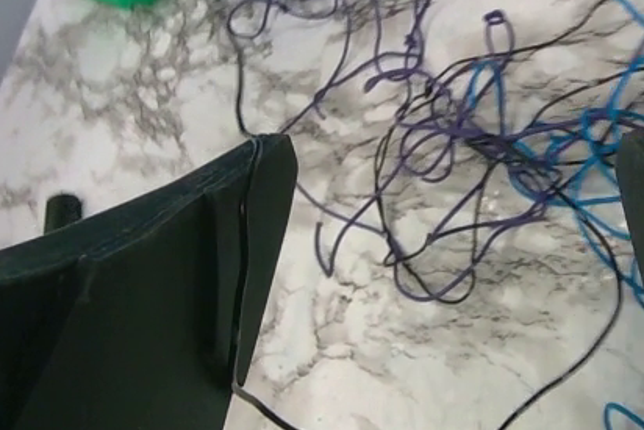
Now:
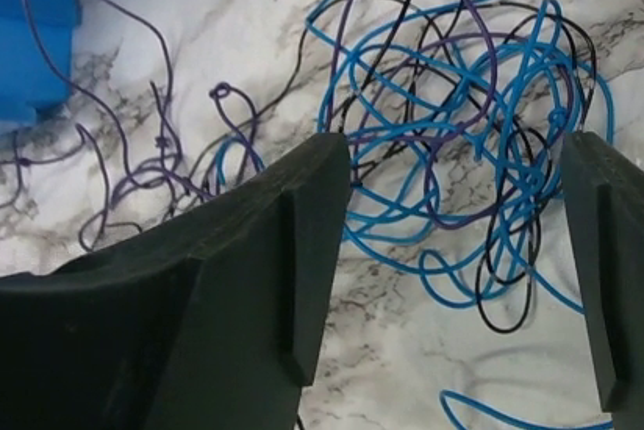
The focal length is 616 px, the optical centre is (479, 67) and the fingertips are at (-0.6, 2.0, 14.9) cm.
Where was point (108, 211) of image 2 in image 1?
[335, 80]
